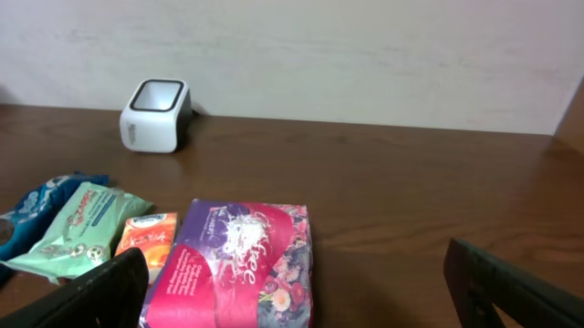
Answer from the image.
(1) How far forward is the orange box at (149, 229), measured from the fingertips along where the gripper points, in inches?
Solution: About 6.4 in along the axis.
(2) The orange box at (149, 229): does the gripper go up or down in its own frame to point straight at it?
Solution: For pointing at the orange box at (149, 229), the required vertical shift in the gripper's frame is down.
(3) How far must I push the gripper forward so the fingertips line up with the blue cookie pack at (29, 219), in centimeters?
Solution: Something like 17.1 cm.
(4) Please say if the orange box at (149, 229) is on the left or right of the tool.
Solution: I'd say left.
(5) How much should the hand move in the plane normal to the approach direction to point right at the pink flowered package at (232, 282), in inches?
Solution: Go 1.6 in to the left and 3.8 in down.
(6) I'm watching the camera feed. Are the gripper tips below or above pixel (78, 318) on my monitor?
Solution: The gripper tips appear above pixel (78, 318) in the picture.
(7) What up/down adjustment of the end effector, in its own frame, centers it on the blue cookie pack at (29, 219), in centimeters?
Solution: In the gripper's frame, the vertical correction needed to align with the blue cookie pack at (29, 219) is 10.3 cm down.
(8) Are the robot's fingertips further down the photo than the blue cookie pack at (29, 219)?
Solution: Yes.
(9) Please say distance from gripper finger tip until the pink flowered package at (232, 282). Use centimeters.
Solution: Roughly 13.4 cm.
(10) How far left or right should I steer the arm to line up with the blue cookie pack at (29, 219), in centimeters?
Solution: Close to 26.2 cm to the left.
